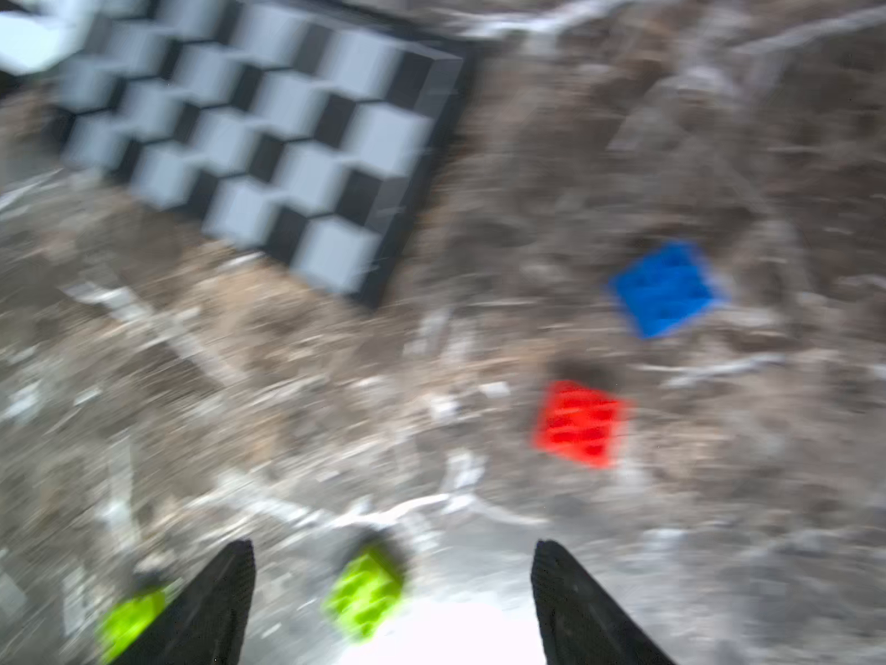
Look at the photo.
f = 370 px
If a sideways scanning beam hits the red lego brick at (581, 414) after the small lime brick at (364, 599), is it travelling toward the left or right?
Right.

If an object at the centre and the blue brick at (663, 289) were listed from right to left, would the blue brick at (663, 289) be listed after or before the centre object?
Before.

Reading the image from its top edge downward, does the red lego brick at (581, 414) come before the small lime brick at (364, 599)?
Yes.

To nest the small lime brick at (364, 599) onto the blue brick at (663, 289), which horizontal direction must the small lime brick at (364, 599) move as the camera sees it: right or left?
Right.

